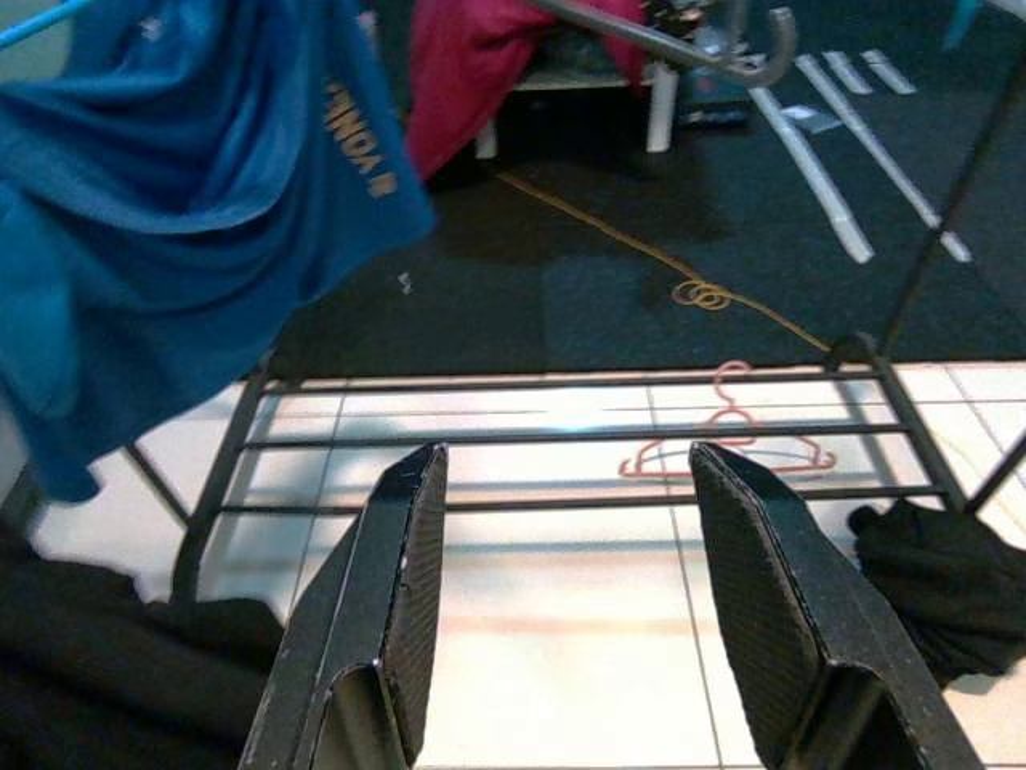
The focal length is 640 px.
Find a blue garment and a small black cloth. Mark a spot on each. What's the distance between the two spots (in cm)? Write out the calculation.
Blue garment: pixel (212, 167), depth ~ 48.6 cm
Small black cloth: pixel (949, 576), depth ~ 80.6 cm
Difference in the image plane ~ 88.0 cm
Depth difference = 80.6 - 48.6 = 32.0 cm
Total distance = sqrt(difference in the image plane**2 + depth difference**2) = sqrt(88.0**2 + 32.0**2) = 93.6 cm
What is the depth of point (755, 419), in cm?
110.8
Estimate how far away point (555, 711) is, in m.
0.81
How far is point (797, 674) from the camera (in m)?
0.07
